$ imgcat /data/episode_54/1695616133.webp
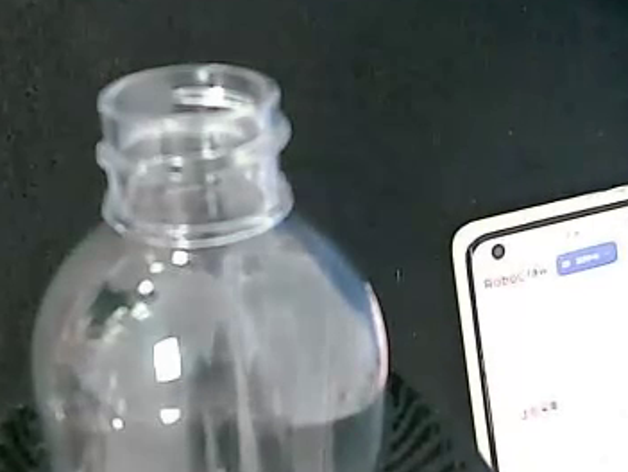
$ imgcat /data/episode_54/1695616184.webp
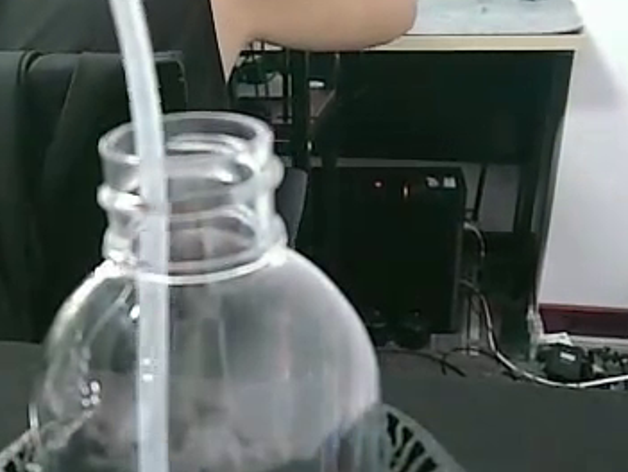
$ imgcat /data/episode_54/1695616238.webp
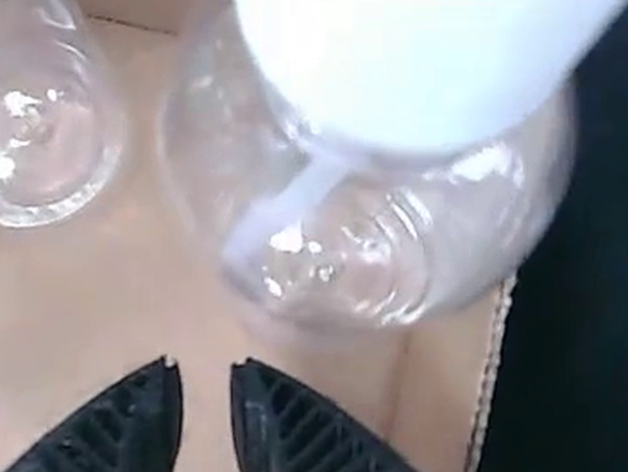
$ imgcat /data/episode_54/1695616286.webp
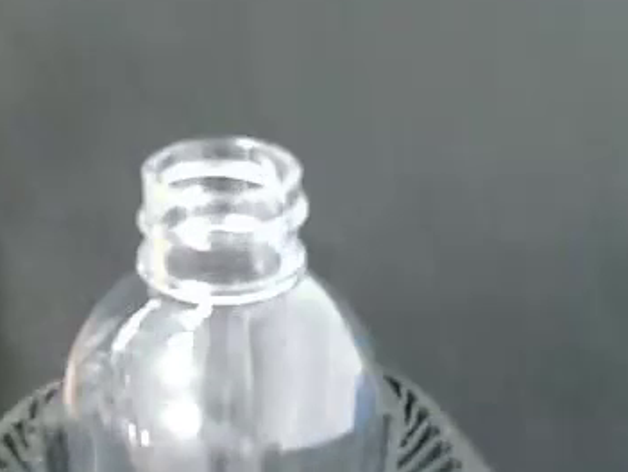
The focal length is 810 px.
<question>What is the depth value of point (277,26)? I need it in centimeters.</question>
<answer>About 34.3 cm.</answer>
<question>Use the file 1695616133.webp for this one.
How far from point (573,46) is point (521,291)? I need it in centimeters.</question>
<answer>About 8.0 cm.</answer>
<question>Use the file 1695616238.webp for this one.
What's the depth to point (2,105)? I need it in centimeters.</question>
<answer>About 16.6 cm.</answer>
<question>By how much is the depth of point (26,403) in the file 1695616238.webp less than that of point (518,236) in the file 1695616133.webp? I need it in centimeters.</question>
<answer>11.0 cm.</answer>
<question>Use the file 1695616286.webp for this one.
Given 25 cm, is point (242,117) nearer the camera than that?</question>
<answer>No.</answer>
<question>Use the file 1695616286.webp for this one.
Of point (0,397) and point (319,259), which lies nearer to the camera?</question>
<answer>Point (0,397).</answer>
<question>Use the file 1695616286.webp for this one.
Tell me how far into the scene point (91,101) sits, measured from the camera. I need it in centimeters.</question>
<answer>About 31.9 cm.</answer>
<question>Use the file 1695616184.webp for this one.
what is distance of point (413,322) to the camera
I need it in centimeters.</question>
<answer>About 175.1 cm.</answer>
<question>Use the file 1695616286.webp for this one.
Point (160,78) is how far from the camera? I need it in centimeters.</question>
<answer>About 32.7 cm.</answer>
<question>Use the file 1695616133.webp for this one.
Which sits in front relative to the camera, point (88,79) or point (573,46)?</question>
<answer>Point (88,79).</answer>
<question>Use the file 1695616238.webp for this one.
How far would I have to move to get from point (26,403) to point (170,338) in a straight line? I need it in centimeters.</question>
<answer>About 3.1 cm.</answer>
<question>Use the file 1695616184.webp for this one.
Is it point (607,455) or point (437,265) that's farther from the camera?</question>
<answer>Point (437,265).</answer>
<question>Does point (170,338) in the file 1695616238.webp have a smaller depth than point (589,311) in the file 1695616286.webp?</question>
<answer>Yes.</answer>
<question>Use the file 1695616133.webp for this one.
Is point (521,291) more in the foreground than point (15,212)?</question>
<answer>No.</answer>
